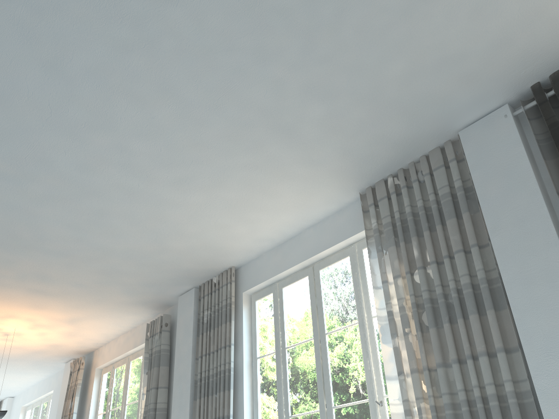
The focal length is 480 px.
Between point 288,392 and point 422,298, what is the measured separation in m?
1.67

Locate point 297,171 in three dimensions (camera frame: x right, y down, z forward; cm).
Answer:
(15, -35, 384)

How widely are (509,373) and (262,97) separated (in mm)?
2206

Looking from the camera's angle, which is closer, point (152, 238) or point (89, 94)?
point (89, 94)

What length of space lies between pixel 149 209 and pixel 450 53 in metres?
2.70

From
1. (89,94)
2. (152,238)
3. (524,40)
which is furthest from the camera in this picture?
(152,238)

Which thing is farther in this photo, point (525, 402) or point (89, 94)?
point (89, 94)

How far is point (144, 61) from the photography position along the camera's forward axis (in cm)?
282

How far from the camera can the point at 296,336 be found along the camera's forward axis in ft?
14.8

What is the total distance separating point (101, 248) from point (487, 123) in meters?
3.68

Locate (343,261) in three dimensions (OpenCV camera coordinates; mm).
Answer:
(573, 406, 4322)

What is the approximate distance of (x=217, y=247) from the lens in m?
4.94

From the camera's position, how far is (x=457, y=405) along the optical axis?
9.78 ft

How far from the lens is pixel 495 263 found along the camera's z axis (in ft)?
9.90

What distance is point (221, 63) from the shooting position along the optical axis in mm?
2852

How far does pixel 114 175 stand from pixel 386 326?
2373 millimetres

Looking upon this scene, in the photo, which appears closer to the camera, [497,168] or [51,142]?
[497,168]

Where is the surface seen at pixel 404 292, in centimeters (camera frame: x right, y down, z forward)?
(90, 55, 350)

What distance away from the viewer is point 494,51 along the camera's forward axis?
9.42ft

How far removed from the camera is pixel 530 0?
102 inches

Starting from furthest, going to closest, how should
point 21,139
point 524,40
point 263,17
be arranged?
1. point 21,139
2. point 524,40
3. point 263,17

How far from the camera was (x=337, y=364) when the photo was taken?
4028mm

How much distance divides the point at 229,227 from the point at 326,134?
1.55 metres
